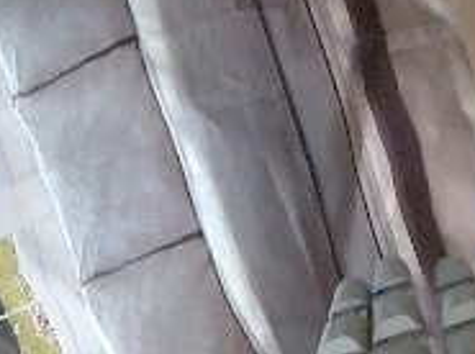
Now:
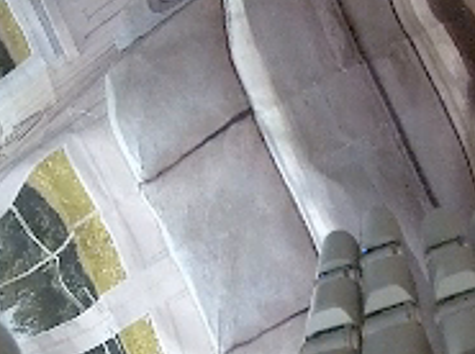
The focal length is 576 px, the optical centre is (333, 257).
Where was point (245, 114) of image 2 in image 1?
[129, 40]
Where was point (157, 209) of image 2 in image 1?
[30, 125]
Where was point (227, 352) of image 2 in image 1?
[88, 280]
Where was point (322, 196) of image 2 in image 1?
[198, 134]
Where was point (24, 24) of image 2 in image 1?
out of view
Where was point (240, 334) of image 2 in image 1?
[103, 263]
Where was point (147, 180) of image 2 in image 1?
[22, 94]
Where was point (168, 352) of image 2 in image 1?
[28, 275]
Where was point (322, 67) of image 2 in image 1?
[213, 7]
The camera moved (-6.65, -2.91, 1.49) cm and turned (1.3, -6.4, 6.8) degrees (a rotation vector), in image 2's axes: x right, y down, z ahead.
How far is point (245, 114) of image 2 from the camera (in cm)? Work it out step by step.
Same point in image 1: (129, 40)
Lens distortion: small, but non-square pixels can throw off triangulation
Depth ≈ 56.8 cm
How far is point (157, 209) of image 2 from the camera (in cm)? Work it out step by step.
Same point in image 1: (30, 125)
Lens distortion: small, but non-square pixels can throw off triangulation
Depth ≈ 59.7 cm
